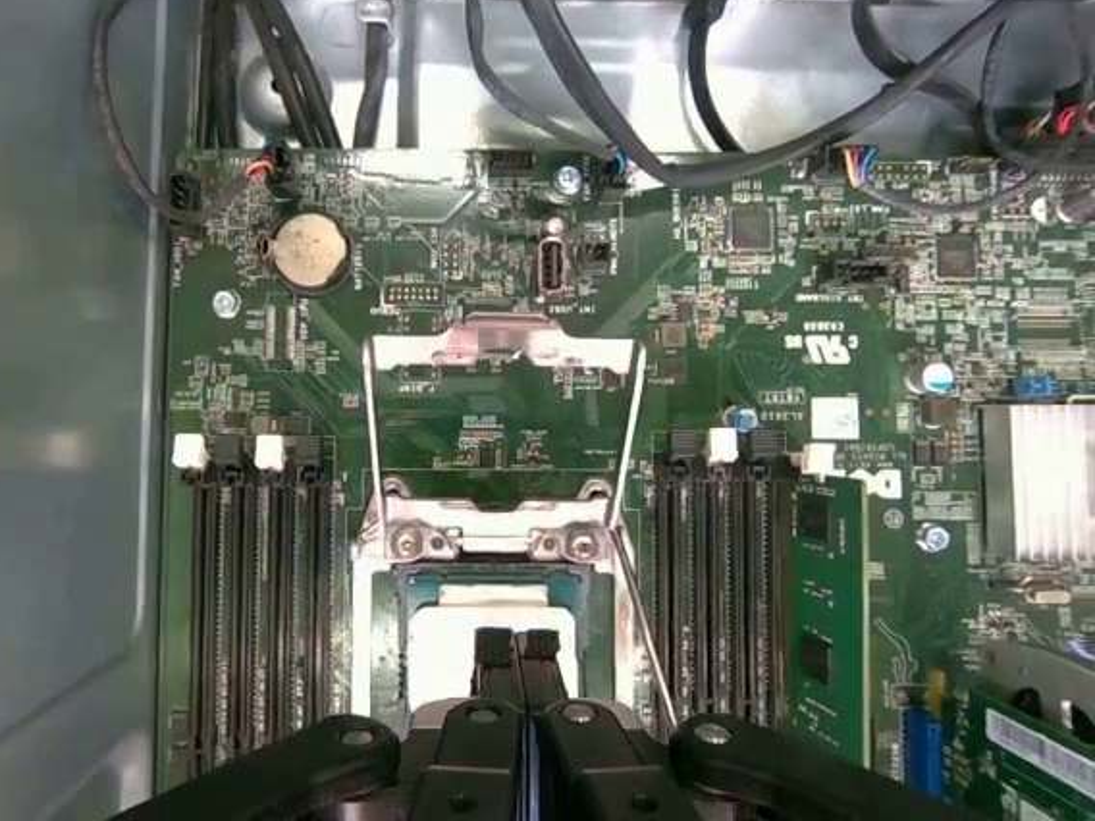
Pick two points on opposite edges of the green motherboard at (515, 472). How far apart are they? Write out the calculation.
Actual size: about 21.8 cm
Endpoints: (169, 460), (986, 490)
Apparent size = sqrt((986 - 169)^2 + (490 - 460)^2) = 818 px
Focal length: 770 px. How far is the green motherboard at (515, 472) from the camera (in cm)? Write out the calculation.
Distance from the camera = focal length * actual size / apparent size = 770 * 21.8 / 818 = 20.5 cm
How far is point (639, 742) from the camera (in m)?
0.106
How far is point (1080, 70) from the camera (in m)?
0.217
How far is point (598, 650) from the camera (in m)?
0.203
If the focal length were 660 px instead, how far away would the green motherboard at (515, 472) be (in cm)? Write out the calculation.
Distance from the camera = focal length * actual size / apparent size = 660 * 21.8 / 818 = 17.6 cm
